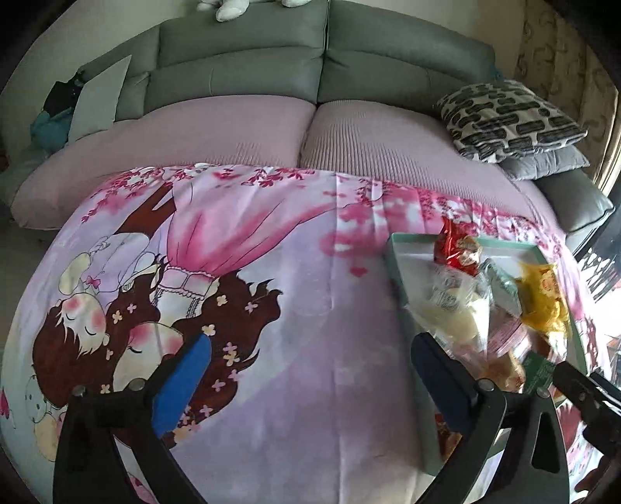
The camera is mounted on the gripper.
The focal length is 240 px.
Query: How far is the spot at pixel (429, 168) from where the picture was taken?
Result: 0.385 m
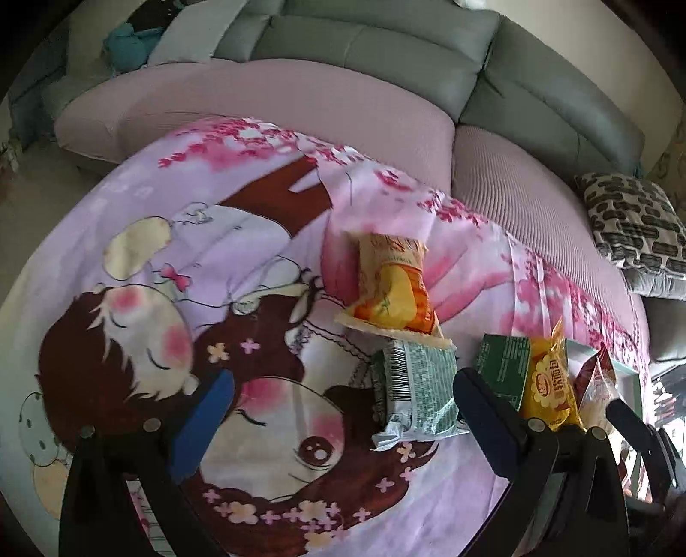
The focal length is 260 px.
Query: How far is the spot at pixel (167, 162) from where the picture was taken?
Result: 0.213 m
